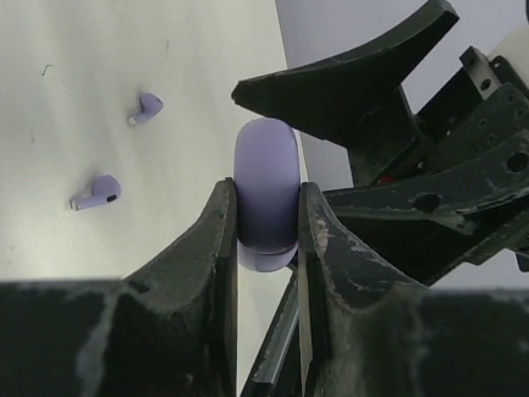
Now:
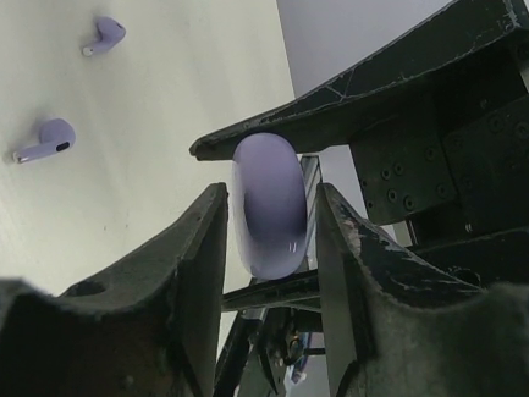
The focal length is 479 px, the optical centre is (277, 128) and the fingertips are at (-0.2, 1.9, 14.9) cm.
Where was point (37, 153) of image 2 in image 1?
[90, 203]
